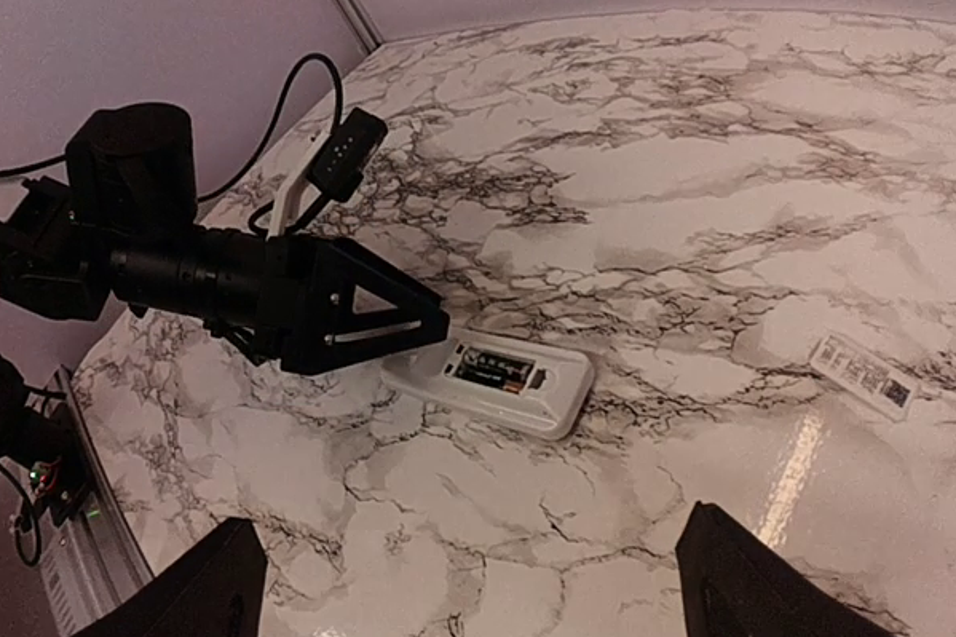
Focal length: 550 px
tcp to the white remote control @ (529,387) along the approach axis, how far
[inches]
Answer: 6.2
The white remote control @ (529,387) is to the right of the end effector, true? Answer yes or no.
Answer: Yes.
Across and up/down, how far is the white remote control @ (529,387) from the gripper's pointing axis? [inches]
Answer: right 1.3; down 3.4
